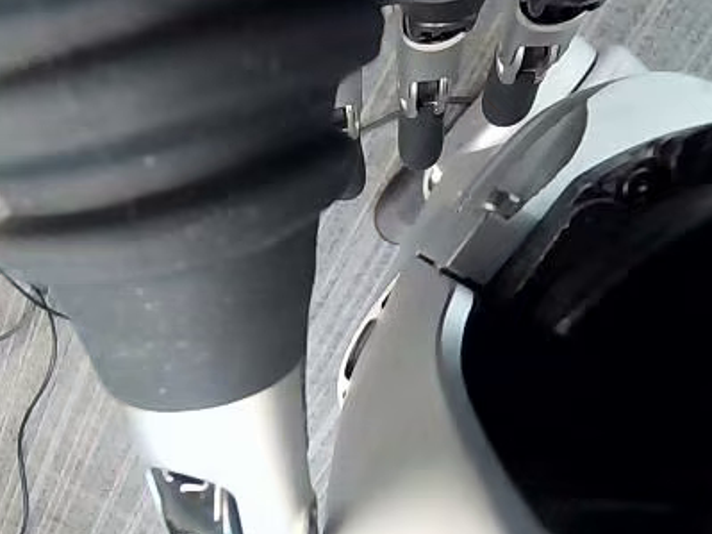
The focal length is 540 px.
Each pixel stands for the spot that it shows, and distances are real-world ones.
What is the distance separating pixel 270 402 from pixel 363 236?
22.80 inches

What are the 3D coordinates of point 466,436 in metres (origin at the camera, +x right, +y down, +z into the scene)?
(0.013, 0.020, 0.064)

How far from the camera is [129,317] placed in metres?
0.060

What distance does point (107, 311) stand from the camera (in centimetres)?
6.0

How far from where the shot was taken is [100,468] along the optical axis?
0.712 meters

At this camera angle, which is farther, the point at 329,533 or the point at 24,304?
the point at 24,304

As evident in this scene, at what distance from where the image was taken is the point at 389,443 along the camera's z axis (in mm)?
71

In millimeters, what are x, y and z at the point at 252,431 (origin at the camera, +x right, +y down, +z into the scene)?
(-12, 19, 60)

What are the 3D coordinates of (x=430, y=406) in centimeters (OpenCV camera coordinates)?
(1.0, 1.9, 7.2)

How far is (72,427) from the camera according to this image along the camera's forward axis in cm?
70.1

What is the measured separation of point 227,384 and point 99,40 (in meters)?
0.038

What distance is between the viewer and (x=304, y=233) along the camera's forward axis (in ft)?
0.216

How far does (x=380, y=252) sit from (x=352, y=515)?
578 millimetres

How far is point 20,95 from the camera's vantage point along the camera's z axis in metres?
0.051

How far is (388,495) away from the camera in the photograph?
2.52 inches

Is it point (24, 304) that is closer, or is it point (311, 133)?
point (311, 133)

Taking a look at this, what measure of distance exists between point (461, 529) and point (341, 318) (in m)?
0.610

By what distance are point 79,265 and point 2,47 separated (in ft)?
0.070

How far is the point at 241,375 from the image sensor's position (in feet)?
0.212

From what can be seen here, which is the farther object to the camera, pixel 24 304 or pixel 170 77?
pixel 24 304
